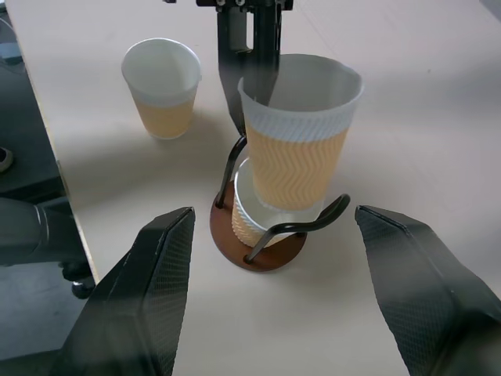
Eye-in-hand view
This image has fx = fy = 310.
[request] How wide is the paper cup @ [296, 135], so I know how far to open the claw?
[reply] 0.061 m.
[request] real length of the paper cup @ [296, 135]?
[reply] 0.102 m.
